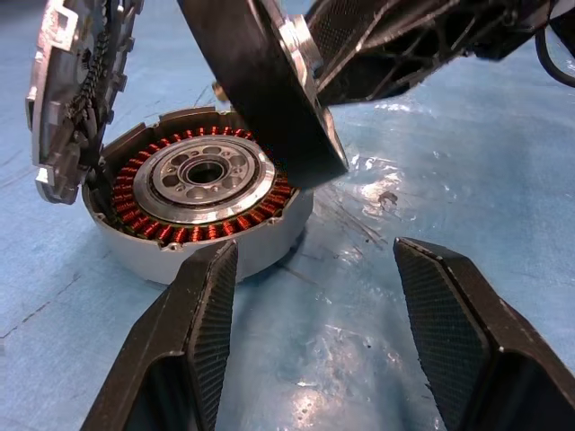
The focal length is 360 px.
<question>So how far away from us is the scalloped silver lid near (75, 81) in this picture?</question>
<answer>Roughly 10.0 centimeters</answer>
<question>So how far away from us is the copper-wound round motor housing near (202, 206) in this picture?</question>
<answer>Roughly 13.3 centimeters</answer>
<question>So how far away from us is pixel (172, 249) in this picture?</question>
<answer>Roughly 11.7 centimeters</answer>
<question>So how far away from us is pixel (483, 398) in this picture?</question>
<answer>Roughly 6.5 centimeters</answer>
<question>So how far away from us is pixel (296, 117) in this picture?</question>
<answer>Roughly 8.1 centimeters</answer>
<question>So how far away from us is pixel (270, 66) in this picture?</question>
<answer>Roughly 7.5 centimeters</answer>
